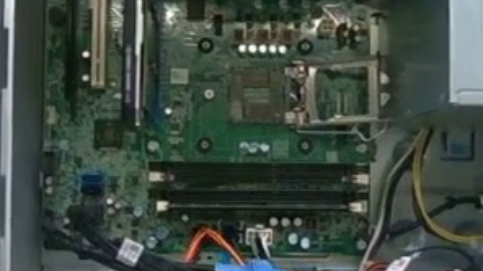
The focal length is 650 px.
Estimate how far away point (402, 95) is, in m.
0.433
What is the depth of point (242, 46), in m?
0.483
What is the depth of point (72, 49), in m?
0.479
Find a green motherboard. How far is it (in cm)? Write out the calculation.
Pixel: (214, 90)
Endpoints: (48, 88), (379, 96)
Size in the image = sqrt((379 - 48)^2 + (96 - 88)^2) = 331 px
Real size: about 24.4 cm
Depth = focal length * real size / size in the image = 650 * 24.4 / 331 = 47.9 cm
